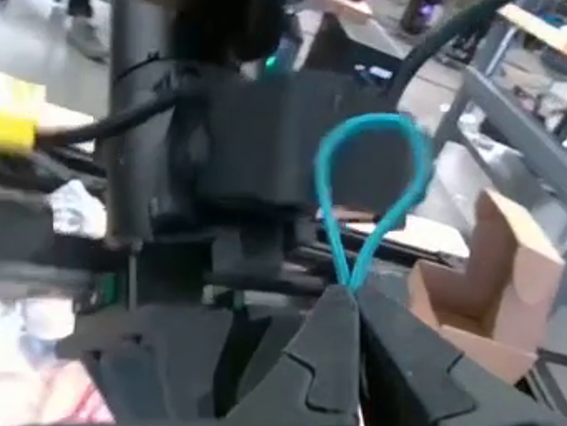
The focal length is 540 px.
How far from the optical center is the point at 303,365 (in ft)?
0.232

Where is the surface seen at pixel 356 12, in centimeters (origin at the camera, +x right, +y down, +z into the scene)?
(26.7, -72.5, 195.7)

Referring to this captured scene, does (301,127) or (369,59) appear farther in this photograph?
(369,59)

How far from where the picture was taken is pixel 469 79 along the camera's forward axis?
92.53 inches

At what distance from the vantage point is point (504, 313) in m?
0.467

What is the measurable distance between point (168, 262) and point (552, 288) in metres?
0.386

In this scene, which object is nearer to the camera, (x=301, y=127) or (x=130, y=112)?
(x=301, y=127)

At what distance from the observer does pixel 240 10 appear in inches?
6.99

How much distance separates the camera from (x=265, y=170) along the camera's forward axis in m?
0.153

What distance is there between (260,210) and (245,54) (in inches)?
2.53

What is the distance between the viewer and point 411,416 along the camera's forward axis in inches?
2.59

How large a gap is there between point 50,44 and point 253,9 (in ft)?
8.933

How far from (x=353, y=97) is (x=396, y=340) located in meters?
0.084

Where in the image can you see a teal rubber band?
(368,190)

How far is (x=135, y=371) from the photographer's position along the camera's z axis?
6.41 inches

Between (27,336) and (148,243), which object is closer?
(148,243)

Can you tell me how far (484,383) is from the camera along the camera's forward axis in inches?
2.61

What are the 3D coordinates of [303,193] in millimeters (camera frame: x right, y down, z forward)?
(6, -5, 150)
